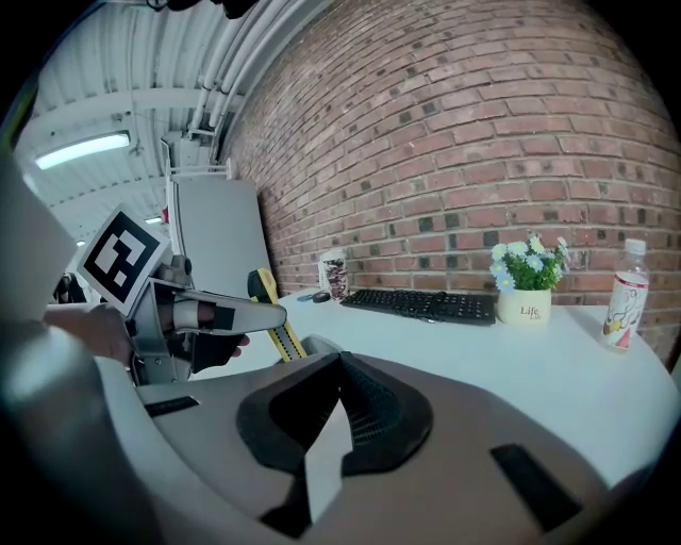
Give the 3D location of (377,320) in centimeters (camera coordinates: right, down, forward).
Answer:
(9.0, 11.7, 39.7)

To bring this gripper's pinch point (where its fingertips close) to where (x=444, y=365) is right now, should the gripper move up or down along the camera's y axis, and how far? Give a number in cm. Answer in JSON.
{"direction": "down", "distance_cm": 9.0}

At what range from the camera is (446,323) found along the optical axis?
311mm

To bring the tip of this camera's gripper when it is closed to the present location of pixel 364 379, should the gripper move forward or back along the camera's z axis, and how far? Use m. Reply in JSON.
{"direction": "back", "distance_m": 0.029}

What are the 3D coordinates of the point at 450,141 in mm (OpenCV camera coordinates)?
(294, -362, 311)

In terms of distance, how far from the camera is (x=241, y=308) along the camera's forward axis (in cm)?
12.8

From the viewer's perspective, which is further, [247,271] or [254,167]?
[254,167]

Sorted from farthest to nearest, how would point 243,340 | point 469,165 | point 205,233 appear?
point 205,233 → point 469,165 → point 243,340

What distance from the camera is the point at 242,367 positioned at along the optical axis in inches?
11.34

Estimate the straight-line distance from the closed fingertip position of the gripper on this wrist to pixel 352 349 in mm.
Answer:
223

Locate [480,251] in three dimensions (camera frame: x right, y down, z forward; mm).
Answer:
(371, -62, 352)

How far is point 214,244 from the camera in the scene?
75.4 cm

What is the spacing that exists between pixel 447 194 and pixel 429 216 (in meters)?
0.08

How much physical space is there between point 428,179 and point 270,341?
621 mm

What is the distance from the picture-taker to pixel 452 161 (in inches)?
12.94

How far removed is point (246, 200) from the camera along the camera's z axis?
882 millimetres

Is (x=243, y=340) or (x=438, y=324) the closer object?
(x=243, y=340)

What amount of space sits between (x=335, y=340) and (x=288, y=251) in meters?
0.73

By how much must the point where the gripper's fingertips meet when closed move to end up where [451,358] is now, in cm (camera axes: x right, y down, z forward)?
(18.7, 8.4, 11.1)

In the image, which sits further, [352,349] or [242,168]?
[242,168]

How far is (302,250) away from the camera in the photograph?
850 millimetres

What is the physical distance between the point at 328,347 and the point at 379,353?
12.7 cm

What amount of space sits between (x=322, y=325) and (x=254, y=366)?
20.1cm

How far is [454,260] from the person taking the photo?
403mm

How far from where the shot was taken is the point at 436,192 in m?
0.38

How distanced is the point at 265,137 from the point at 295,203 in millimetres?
614

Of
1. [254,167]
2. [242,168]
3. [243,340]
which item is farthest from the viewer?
[242,168]
